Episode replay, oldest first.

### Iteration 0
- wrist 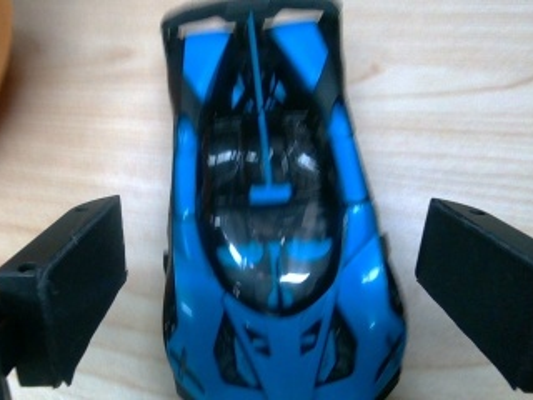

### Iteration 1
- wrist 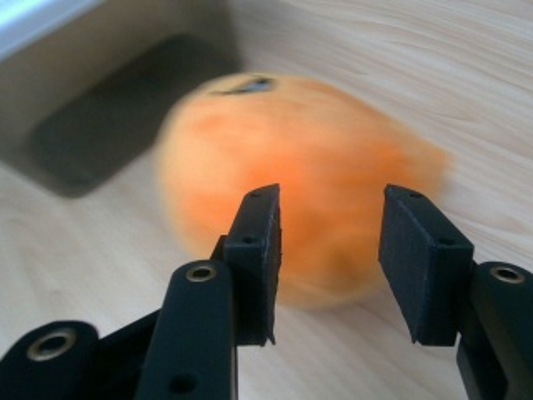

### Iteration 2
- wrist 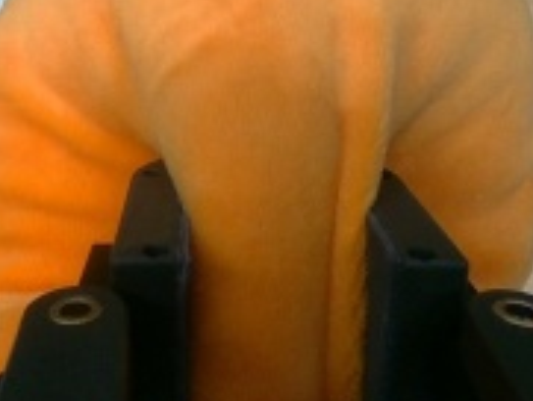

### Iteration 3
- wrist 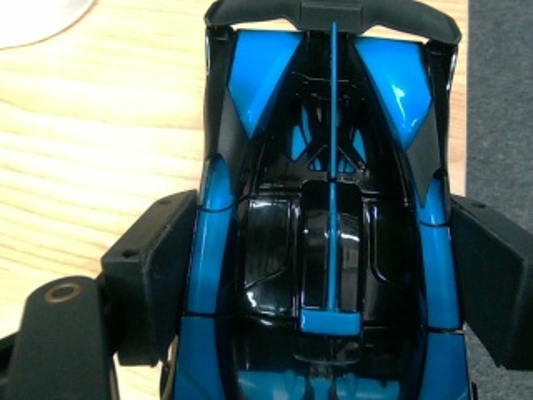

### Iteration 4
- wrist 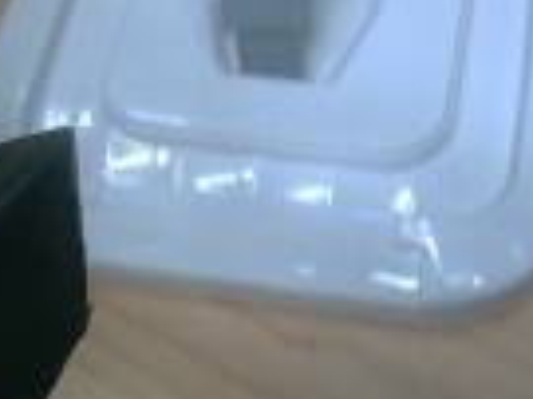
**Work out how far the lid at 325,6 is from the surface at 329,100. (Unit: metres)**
It's about 0.033 meters.

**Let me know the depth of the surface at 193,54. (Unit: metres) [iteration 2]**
0.081 meters.

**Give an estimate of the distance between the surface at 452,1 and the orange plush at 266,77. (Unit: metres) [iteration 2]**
That's roughly 0.035 meters.

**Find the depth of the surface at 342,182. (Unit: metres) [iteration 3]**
0.087 meters, roughly.

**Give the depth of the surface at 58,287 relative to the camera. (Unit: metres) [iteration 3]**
Around 0.066 meters.

